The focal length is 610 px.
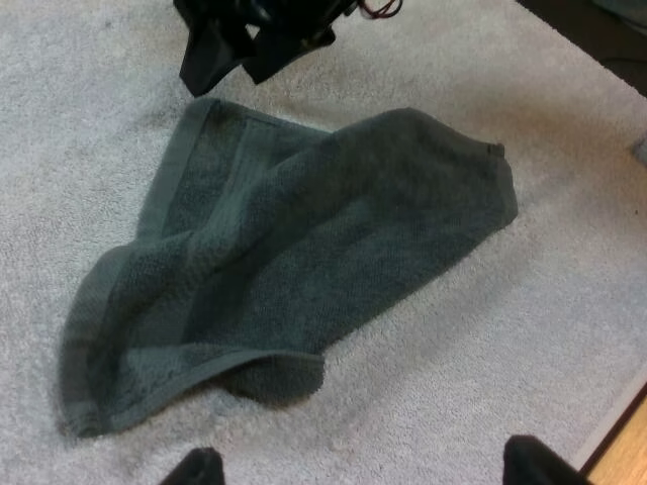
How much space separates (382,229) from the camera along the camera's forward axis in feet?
1.366

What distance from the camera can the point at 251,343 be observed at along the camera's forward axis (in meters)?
0.351

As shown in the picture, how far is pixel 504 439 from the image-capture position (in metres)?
0.354

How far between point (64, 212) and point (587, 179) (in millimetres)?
384

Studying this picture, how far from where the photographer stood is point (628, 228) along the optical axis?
1.549ft

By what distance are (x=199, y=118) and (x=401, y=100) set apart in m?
0.163

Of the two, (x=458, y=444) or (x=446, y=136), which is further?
(x=446, y=136)

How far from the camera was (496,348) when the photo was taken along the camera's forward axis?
387 millimetres

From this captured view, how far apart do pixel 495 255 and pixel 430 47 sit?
0.700 feet

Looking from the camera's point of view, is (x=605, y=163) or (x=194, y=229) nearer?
(x=194, y=229)

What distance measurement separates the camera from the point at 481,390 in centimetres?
36.9

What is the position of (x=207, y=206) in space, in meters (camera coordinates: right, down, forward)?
(-0.083, -0.030, 0.394)

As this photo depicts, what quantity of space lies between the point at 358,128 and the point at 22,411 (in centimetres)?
27.1

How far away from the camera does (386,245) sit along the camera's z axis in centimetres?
41.1

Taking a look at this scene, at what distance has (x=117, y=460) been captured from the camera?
302 mm

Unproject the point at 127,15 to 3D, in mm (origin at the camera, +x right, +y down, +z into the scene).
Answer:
(-160, -183, 477)

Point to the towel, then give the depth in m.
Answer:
[294,273], 0.383 m
